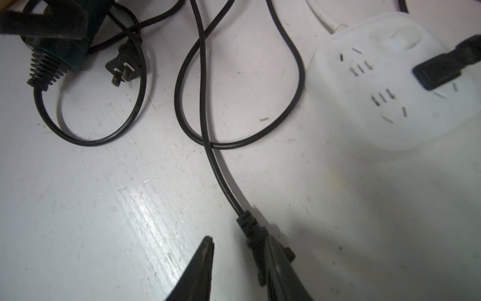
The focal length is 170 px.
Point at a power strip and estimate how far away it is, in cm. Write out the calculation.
Position in the image: (377, 125)
Edge pixels: (356, 25), (423, 142)
Size in the image = √((423 − 356)² + (142 − 25)²) = 135 px
Physical size ≈ 9.5 cm
Distance from the camera = focal length × physical size ÷ size in the image = 170 × 9.5 ÷ 135 = 12.0 cm
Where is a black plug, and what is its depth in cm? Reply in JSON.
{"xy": [251, 230], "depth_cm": 11.1}
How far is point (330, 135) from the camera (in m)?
0.142
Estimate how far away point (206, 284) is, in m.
0.079
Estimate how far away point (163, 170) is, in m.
0.140
